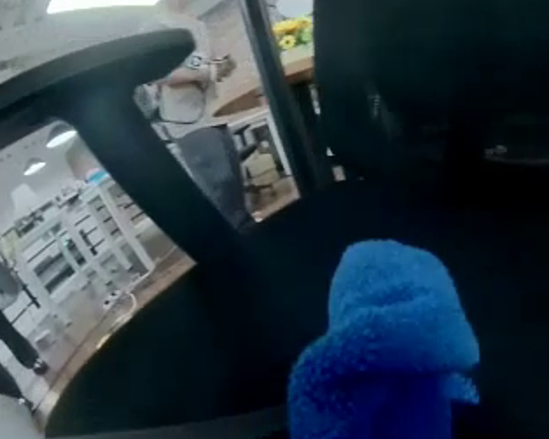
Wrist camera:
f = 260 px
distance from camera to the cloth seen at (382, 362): 5.3cm
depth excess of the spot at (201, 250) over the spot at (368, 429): 23.7cm
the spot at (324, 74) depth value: 28.6cm
